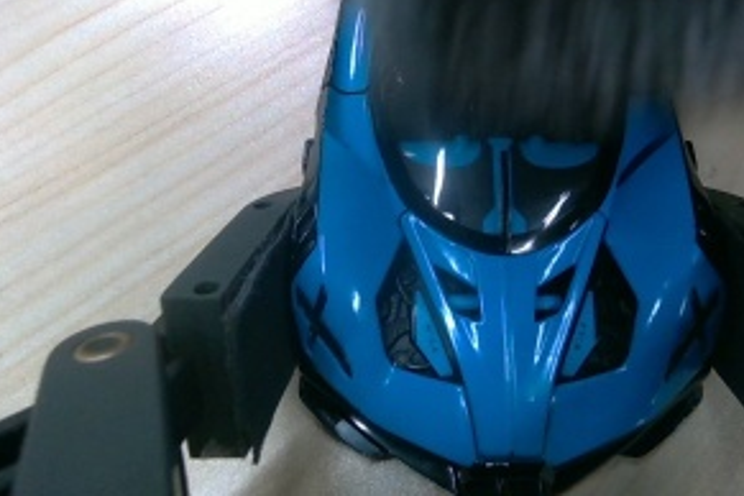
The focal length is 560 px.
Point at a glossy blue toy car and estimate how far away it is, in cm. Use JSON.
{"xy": [507, 302], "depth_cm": 7.3}
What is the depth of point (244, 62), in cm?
13.5
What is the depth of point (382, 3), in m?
0.092
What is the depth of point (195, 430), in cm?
6.5
